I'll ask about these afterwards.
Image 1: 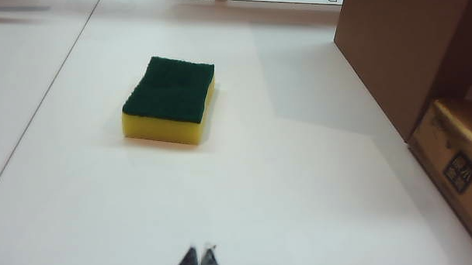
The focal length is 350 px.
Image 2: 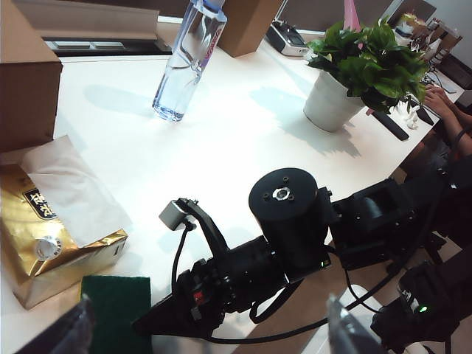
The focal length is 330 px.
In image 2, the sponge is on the left.
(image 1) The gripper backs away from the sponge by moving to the right.
